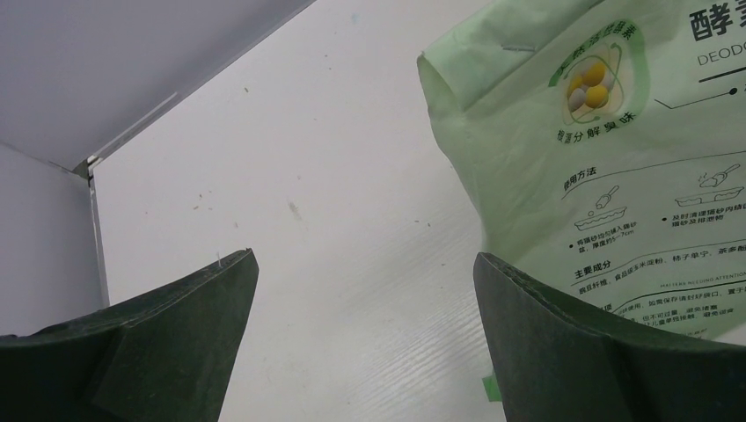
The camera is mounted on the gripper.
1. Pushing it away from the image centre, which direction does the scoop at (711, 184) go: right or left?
right
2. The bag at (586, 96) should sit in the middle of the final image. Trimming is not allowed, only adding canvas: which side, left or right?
right
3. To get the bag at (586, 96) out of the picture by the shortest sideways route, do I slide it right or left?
right
